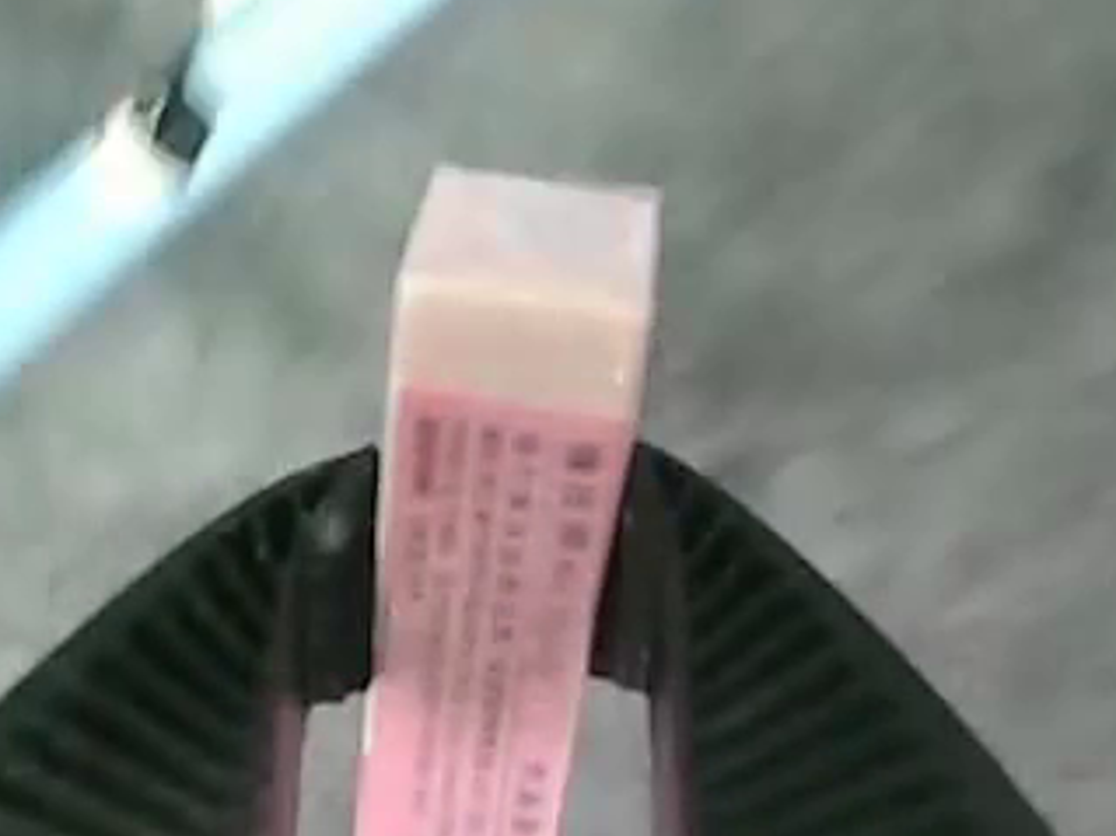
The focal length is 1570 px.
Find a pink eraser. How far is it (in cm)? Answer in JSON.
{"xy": [502, 533], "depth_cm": 11.7}
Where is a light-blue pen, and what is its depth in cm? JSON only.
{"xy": [313, 82], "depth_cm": 13.9}
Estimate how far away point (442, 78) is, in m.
0.146
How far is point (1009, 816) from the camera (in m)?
0.090
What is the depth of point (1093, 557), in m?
0.164
